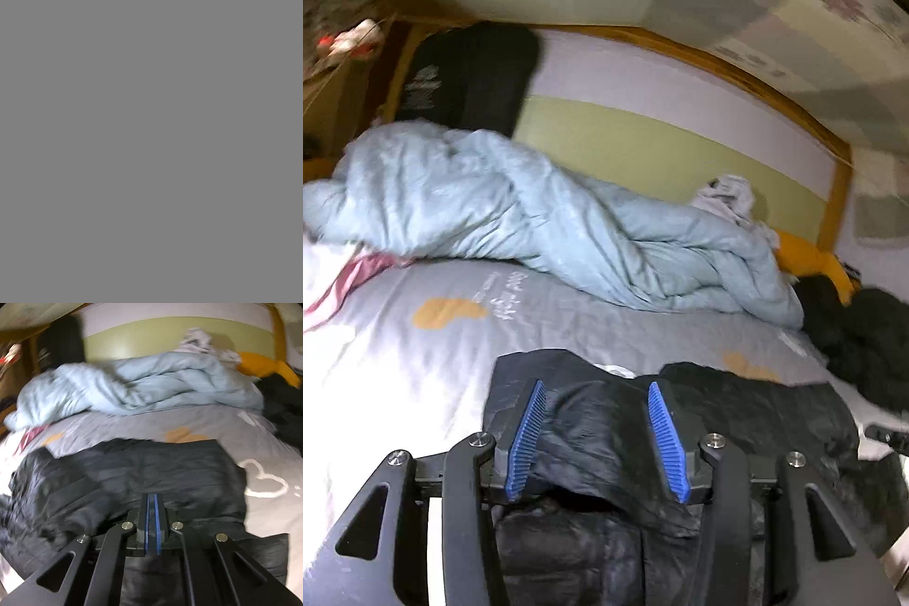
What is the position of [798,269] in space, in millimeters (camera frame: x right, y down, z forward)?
(782, -138, 970)

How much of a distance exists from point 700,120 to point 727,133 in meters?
0.127

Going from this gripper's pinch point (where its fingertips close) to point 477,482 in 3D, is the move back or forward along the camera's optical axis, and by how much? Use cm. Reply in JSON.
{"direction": "back", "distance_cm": 7.4}

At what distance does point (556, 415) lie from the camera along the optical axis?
0.200 m

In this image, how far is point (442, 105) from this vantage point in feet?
2.334

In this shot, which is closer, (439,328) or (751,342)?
(439,328)

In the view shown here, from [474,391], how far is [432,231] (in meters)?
0.388

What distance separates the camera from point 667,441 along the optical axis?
85mm

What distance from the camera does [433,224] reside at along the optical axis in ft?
1.663

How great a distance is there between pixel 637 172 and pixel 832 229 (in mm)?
1060

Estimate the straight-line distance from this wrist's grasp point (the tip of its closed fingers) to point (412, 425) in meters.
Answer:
0.230

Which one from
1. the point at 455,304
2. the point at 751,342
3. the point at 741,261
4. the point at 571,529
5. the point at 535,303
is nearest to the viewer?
the point at 571,529

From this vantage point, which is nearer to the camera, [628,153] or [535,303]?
[535,303]

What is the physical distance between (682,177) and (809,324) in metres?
0.711

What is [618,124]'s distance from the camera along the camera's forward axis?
89.5 cm

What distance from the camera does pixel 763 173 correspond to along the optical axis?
3.328 ft

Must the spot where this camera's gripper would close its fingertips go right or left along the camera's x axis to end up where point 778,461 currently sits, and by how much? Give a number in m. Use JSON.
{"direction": "right", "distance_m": 0.059}

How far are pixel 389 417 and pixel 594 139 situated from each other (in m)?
1.007

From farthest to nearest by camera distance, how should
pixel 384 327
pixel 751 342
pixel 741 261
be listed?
1. pixel 741 261
2. pixel 751 342
3. pixel 384 327

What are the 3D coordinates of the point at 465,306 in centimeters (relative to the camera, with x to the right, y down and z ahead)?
(-25.2, 0.6, 47.3)

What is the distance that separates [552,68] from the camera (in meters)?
0.777

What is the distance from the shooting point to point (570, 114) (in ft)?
2.839

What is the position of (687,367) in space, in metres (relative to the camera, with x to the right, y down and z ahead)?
(0.123, 0.096, 0.410)

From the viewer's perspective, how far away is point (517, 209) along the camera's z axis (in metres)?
0.627

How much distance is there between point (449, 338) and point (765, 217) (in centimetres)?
126.6

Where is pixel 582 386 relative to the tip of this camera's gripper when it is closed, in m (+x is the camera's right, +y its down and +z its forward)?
(-0.013, 0.029, 0.096)

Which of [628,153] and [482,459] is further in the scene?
[628,153]
